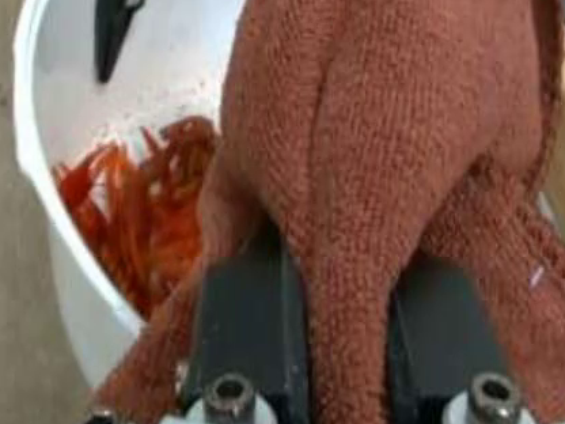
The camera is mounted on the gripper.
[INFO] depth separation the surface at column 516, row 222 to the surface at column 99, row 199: 17.5 centimetres
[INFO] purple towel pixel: not in the image
